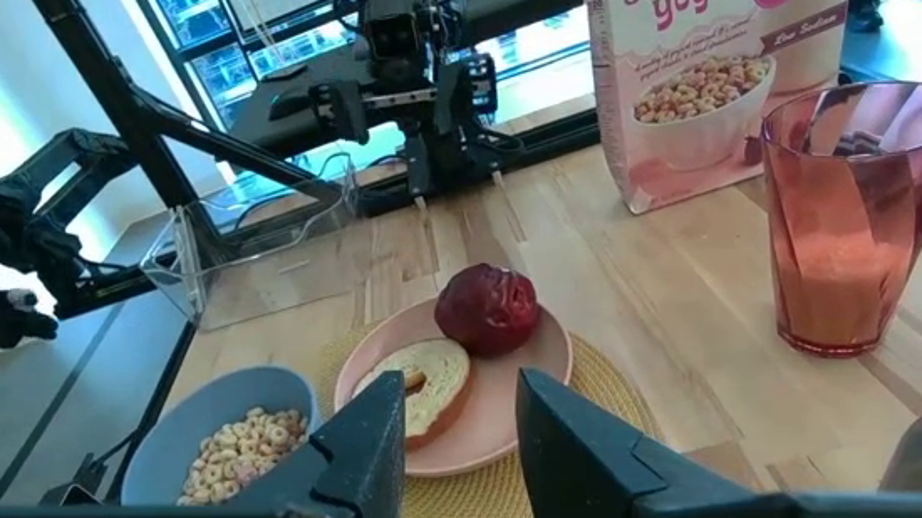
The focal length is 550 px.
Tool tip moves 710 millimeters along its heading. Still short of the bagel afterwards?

No

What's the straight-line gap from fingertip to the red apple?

About 323 millimeters

